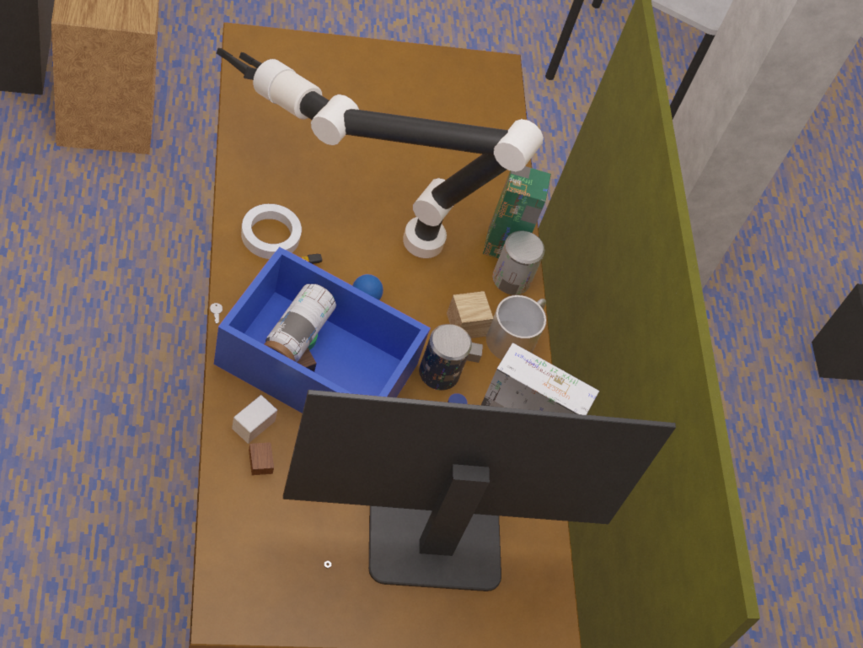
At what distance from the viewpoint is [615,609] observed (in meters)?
2.73

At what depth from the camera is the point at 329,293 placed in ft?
7.91

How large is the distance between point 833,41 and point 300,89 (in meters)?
1.29

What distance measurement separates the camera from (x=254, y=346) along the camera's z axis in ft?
7.62

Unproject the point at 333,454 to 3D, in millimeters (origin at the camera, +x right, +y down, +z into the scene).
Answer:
(-144, 191, 2063)

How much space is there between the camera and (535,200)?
2.52m

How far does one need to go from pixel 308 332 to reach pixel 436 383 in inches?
9.89

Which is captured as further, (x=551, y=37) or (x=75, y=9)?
(x=551, y=37)

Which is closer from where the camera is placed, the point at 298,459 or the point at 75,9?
the point at 298,459

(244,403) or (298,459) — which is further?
(244,403)

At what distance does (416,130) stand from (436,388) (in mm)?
456

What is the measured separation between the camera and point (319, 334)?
2.50 m

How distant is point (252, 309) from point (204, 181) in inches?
57.38

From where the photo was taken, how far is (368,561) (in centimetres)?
227.9

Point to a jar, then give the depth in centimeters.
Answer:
[301, 321], 236.9 centimeters

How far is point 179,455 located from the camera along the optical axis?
3355mm

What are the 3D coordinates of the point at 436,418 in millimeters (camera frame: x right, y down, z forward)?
(8, 133, 1977)

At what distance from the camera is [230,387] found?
240.8 centimetres
